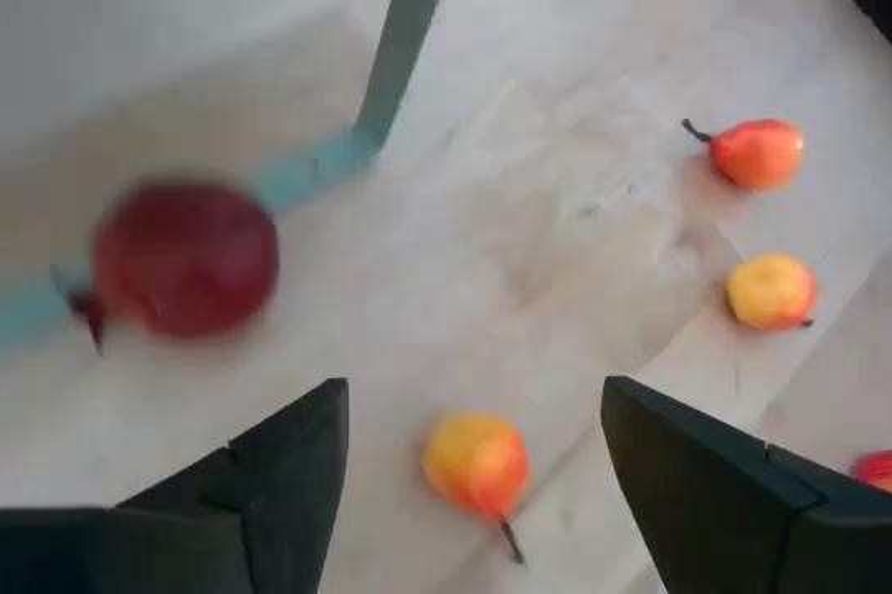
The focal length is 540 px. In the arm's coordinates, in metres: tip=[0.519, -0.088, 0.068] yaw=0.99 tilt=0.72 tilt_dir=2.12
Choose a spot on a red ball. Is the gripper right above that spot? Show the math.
Red ball: at (185, 259)
Spot straight below the gripper: (385, 419)
Error right in the image ≈ -0.059 m
Error up in the image ≈ 0.034 m
Image right, in the arm's axes = (cos(yaw), sin(yaw)) = (cos(0.99), sin(0.99)) = (0.549, 0.836)
Image up, in the arm's axes = (-sin(yaw), cos(yaw)) = (-0.836, 0.549)
Move = error right × image right + error up × image up = -0.059 × (0.549, 0.836) + 0.034 × (-0.836, 0.549) = (-0.061, -0.031) m
Target = tip + move = (0.519, -0.088) + (-0.061, -0.031) = (0.458, -0.119) m
Length of the move = √((-0.061)² + (-0.031)²) = 0.068 m
Lined up (within 0.02 m)? 0.068 ≥ 0.02, so no
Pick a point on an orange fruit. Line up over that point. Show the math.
Orange fruit: at (476, 466)
Spot straight below the gripper: (385, 419)
Error right in the image ≈ 0.020 m
Error up in the image ≈ -0.014 m
Image right, in the arm's axes = (cos(yaw), sin(yaw)) = (cos(0.99), sin(0.99)) = (0.549, 0.836)
Image up, in the arm's axes = (-sin(yaw), cos(yaw)) = (-0.836, 0.549)
Move = error right × image right + error up × image up = 0.020 × (0.549, 0.836) + (-0.014) × (-0.836, 0.549) = (0.023, 0.009) m
Target = tip + move = (0.519, -0.088) + (0.023, 0.009) = (0.542, -0.079) m
Length of the move = √(0.023² + 0.009²) = 0.025 m
Already lined up (within 0.02 m)? 0.025 ≥ 0.02, so no
